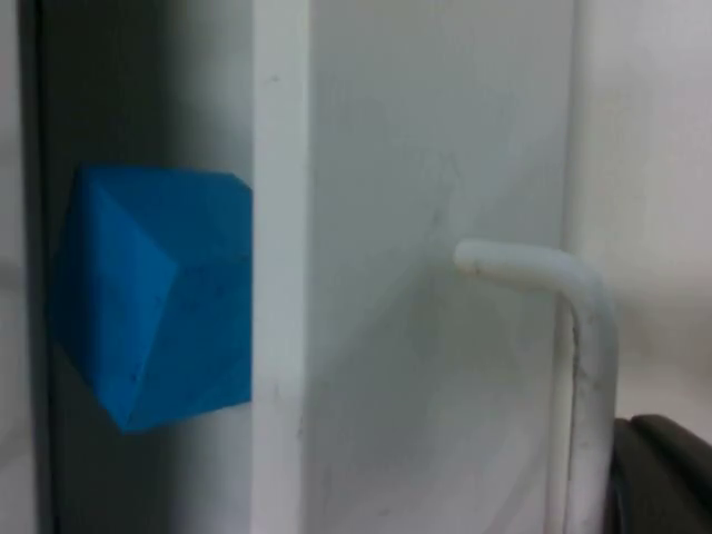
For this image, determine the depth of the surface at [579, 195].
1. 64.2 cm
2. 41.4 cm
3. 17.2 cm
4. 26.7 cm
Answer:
3
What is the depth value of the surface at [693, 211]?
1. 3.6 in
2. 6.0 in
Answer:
2
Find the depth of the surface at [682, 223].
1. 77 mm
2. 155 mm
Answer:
2
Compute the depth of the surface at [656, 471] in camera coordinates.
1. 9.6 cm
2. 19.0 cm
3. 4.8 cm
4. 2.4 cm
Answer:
1
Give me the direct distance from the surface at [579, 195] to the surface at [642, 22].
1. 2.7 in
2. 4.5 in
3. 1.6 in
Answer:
3
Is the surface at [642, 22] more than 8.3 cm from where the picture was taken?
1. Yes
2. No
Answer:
1
